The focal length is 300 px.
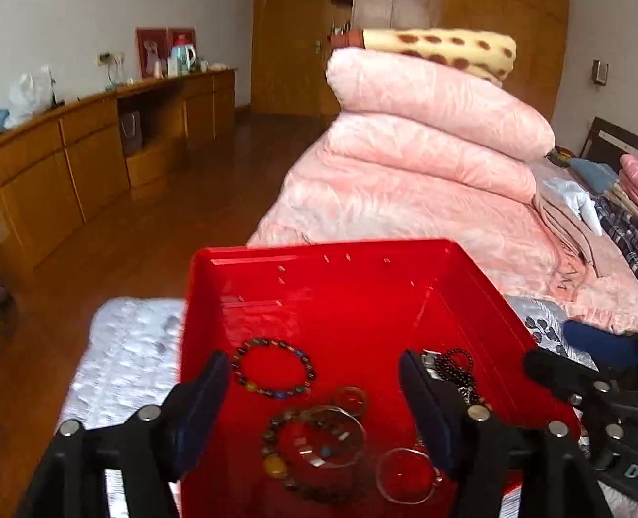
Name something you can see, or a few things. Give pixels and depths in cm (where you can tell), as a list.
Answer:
- pale quilted cloth [134, 351]: 21.8 cm
- amber-beaded bracelet [292, 452]
- dark beaded bracelet [273, 368]
- thin silver hoop [404, 474]
- red tray [467, 273]: 26.0 cm
- pink quilts [411, 166]: 74.2 cm

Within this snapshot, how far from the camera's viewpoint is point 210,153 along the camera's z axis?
6.729 ft

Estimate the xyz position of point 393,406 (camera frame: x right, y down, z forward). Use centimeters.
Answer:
(5.8, 11.2, 20.5)

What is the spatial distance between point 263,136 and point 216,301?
258.1cm

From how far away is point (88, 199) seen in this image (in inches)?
44.47

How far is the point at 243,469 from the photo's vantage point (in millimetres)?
156

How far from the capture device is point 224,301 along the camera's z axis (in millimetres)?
264

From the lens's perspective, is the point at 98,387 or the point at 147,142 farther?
the point at 147,142

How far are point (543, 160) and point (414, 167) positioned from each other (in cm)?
160.3

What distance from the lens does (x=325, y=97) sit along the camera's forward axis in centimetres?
325.3

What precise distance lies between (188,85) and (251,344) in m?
2.090

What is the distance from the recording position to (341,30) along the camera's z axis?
8.439 ft

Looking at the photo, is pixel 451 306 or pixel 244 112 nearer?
pixel 451 306

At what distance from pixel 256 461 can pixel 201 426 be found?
0.122m

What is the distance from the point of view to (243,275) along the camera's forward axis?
0.840 ft

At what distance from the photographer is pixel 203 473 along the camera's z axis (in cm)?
13.2

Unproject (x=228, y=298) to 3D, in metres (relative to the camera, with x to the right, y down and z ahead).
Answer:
(-0.083, 0.036, 0.264)

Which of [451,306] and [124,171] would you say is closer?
[451,306]
